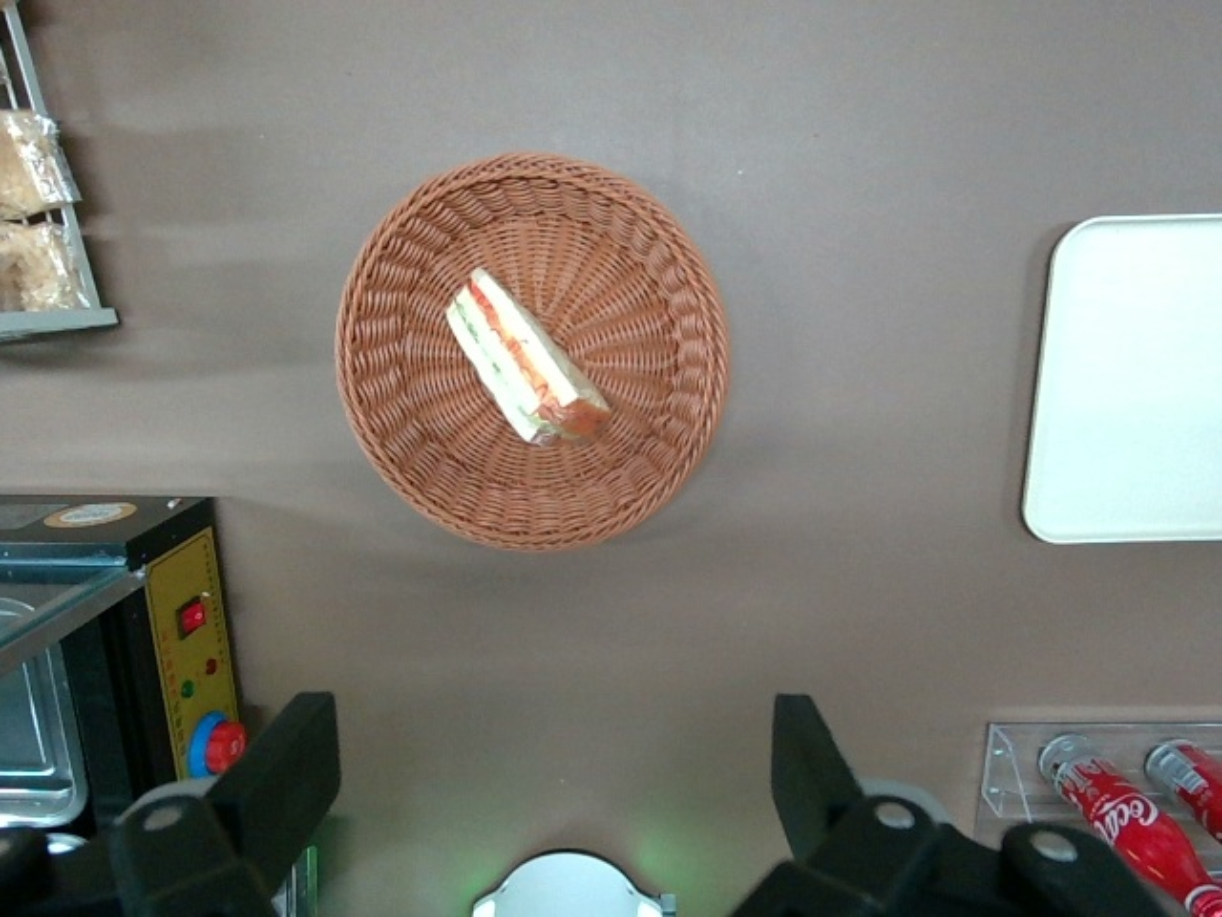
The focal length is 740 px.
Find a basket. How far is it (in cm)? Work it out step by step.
Position in the image: (394, 447)
Endpoints: (533, 155), (533, 549)
Size in pixels = 549 - 155 = 394 px
Real size ≈ 29.1 cm
Depth = focal length × real size / size in pixels = 740 × 29.1 / 394 = 54.7 cm
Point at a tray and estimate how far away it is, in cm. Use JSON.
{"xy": [1138, 383], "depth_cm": 60.1}
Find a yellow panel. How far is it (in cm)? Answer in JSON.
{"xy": [189, 640], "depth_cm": 59.9}
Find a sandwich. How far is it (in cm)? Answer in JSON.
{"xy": [520, 358], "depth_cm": 50.6}
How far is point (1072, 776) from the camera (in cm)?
65.5
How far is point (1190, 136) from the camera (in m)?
0.557
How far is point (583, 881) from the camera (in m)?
0.683
